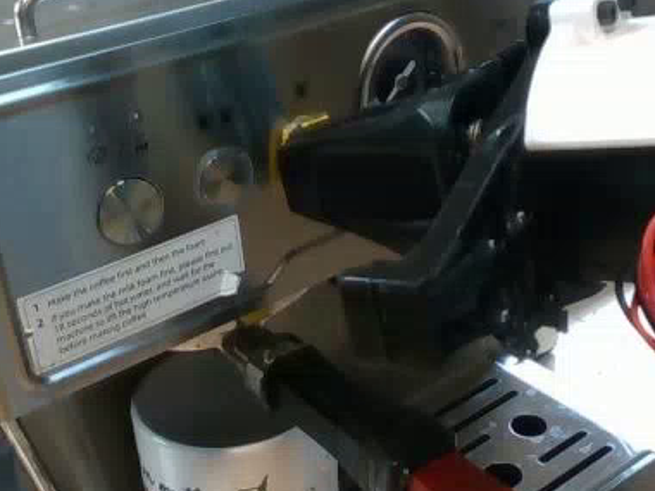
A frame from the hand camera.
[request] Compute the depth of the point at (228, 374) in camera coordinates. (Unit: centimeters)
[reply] About 43.3cm.
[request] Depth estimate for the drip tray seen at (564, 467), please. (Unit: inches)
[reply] About 19.8in.
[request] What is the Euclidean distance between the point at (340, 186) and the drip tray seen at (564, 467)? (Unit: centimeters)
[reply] About 26.7cm.
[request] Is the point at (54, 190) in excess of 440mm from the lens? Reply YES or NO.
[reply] NO.
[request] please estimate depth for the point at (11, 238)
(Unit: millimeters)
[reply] About 268mm.
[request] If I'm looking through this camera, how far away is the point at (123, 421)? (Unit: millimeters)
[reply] About 443mm.
